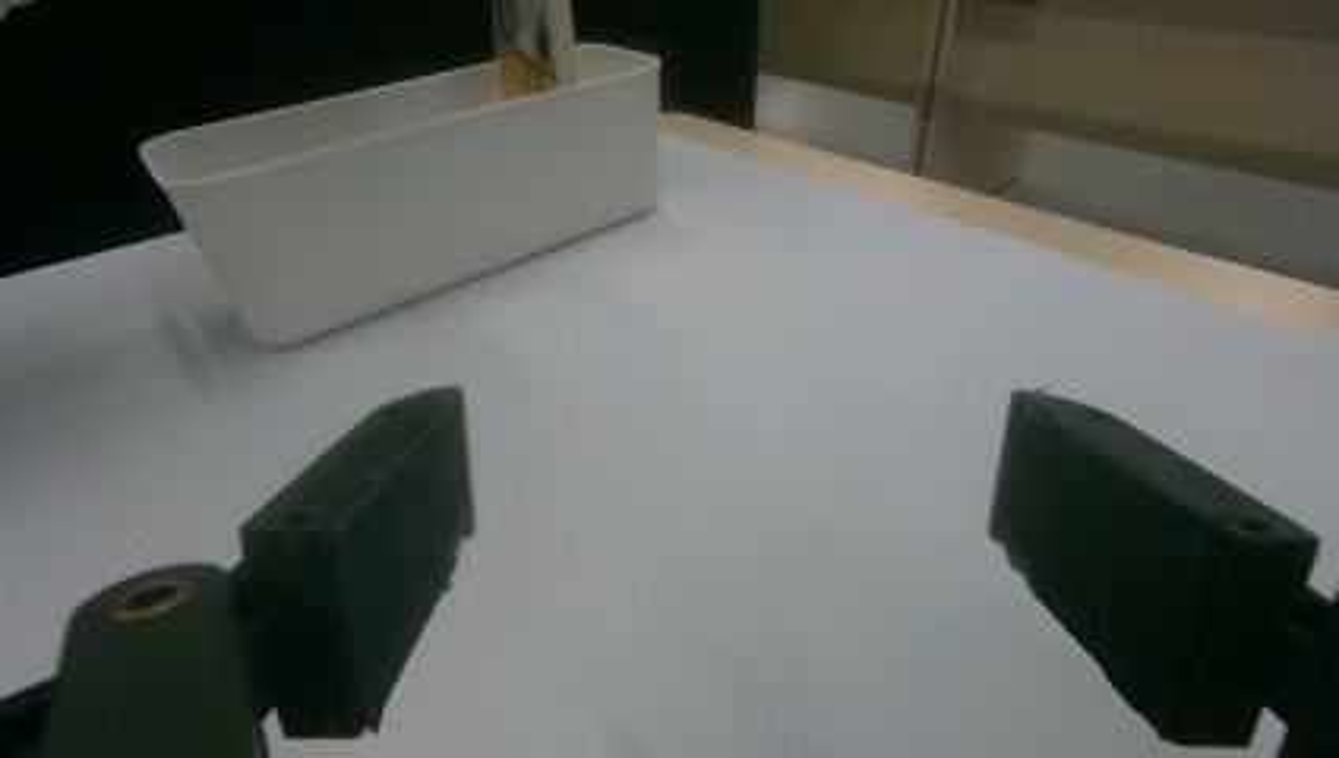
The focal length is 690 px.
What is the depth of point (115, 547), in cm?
25.6
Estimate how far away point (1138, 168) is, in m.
2.143
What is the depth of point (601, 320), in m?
0.363
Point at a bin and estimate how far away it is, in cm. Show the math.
Pixel: (412, 191)
Endpoints: (202, 252), (657, 71)
Size in the image = sqrt((657 - 202)^2 + (252 - 71)^2) = 490 px
Actual size ≈ 26.4 cm
Distance from the camera = focal length * actual size / size in the image = 690 * 26.4 / 490 = 37.2 cm
